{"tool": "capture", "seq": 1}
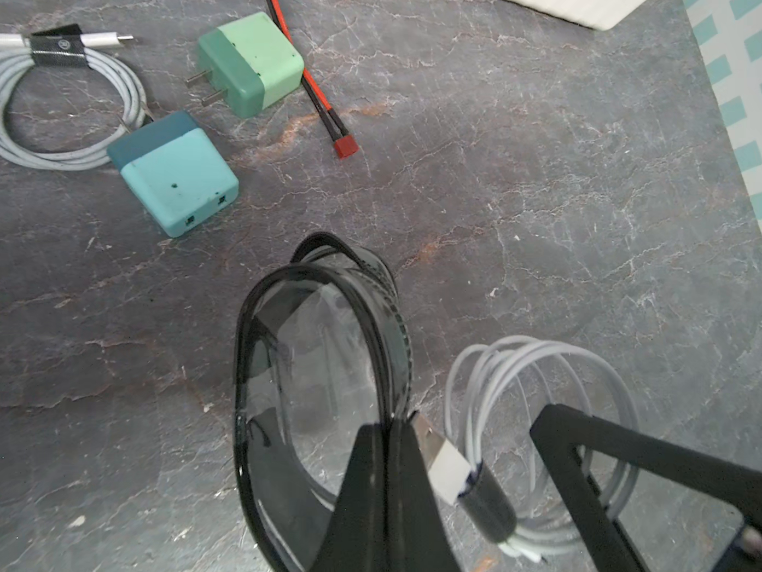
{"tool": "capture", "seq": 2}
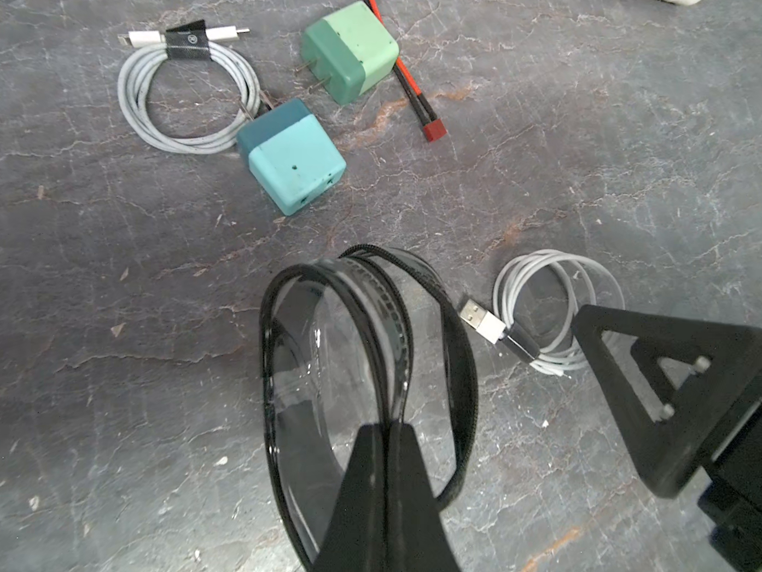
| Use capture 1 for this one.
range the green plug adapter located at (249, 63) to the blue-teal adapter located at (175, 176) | 7 cm |
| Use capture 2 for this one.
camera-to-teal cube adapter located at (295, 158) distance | 19 cm |
